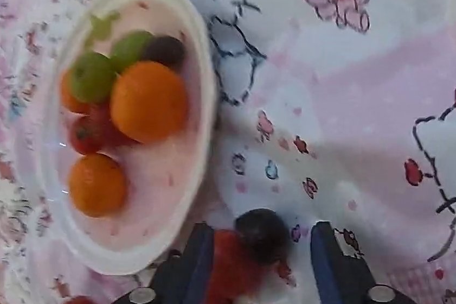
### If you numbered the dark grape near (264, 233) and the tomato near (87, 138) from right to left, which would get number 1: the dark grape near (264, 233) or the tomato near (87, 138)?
the dark grape

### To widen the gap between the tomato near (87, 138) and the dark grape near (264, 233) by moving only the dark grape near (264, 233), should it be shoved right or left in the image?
right

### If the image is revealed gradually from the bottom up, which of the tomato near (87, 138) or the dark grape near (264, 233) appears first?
the dark grape

